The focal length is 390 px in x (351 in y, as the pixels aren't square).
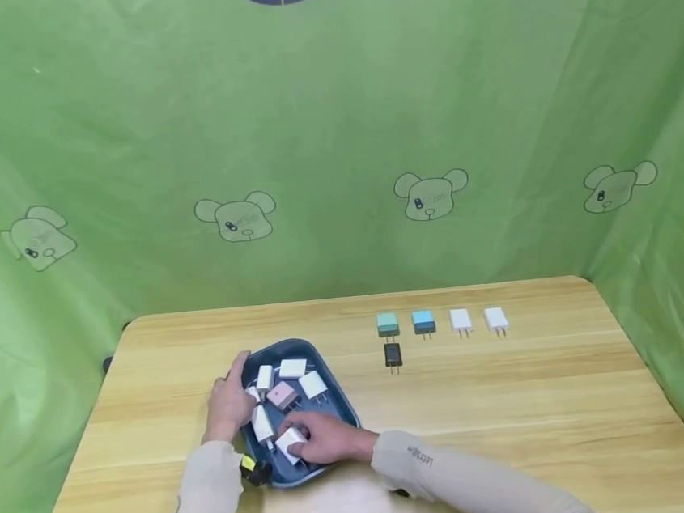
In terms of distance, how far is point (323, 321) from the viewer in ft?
2.62

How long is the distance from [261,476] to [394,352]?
1.043ft

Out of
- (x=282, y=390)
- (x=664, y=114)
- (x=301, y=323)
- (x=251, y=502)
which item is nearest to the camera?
(x=664, y=114)

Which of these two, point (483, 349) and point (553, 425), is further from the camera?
point (483, 349)

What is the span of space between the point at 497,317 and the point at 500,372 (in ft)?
0.40

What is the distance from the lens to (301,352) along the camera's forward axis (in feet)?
2.40

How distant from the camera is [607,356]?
2.307 feet

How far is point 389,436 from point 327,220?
1.248 feet

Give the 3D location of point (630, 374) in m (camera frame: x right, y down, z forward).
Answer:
(0.525, 0.240, 0.677)

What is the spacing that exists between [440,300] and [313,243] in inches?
12.10

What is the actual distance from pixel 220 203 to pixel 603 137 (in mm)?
592

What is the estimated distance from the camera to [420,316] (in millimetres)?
782

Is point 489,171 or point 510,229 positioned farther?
point 510,229

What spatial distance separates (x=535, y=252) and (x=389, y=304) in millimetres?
320

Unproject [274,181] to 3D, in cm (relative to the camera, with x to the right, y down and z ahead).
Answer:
(-10.1, -12.7, 60.5)

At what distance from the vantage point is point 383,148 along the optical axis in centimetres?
56.8

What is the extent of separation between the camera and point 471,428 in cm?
62.5

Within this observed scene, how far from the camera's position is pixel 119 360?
2.555 ft

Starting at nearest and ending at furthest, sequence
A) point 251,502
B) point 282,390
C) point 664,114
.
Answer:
point 664,114
point 251,502
point 282,390

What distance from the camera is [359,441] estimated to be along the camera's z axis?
51.6 centimetres

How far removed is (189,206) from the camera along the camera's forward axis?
2.013 ft

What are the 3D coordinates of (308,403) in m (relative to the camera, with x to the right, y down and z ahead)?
(-0.057, 0.283, 0.683)

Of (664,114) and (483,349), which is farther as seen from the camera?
(483,349)
